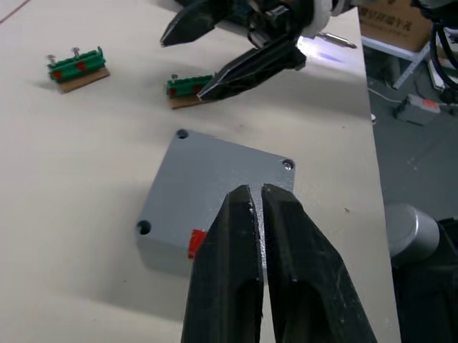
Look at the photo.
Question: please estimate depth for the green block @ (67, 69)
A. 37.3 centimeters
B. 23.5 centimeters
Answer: B. 23.5 centimeters

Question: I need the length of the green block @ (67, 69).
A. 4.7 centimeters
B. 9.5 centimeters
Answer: A. 4.7 centimeters

